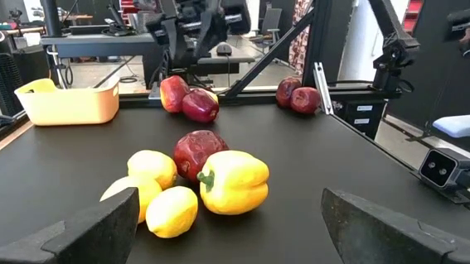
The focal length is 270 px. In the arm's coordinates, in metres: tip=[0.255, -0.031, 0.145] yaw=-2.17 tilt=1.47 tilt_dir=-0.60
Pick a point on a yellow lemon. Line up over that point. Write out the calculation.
Yellow lemon: at (173, 207)
Going straight down, the gripper lands: below the image
Gap right in the image ≈ -0.048 m
Gap up in the image ≈ 0.144 m
Image right, in the arm's axes = (cos(yaw), sin(yaw)) = (cos(-2.17), sin(-2.17)) = (-0.564, -0.826)
Image up, in the arm's axes = (-sin(yaw), cos(yaw)) = (0.826, -0.564)
Move = gap right × image right + gap up × image up = -0.048 × (-0.564, -0.826) + 0.144 × (0.826, -0.564) = (0.146, -0.042) m
Target = tip + move = (0.255, -0.031) + (0.146, -0.042) = (0.401, -0.073) m
Distance to move = √(0.146² + (-0.042)²) = 0.152 m
Lined up already (within 0.02 m)? 0.152 ≥ 0.02, so no
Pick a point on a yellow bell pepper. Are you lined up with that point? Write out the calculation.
Yellow bell pepper: at (234, 175)
Going straight down, the gripper lands: below the image
Gap right in the image ≈ 0.019 m
Gap up in the image ≈ 0.171 m
Image right, in the arm's axes = (cos(yaw), sin(yaw)) = (cos(-2.17), sin(-2.17)) = (-0.564, -0.826)
Image up, in the arm's axes = (-sin(yaw), cos(yaw)) = (0.826, -0.564)
Move = gap right × image right + gap up × image up = 0.019 × (-0.564, -0.826) + 0.171 × (0.826, -0.564) = (0.131, -0.112) m
Target = tip + move = (0.255, -0.031) + (0.131, -0.112) = (0.386, -0.143) m
Distance to move = √(0.131² + (-0.112)²) = 0.172 m
Lined up (within 0.02 m)? 0.172 ≥ 0.02, so no
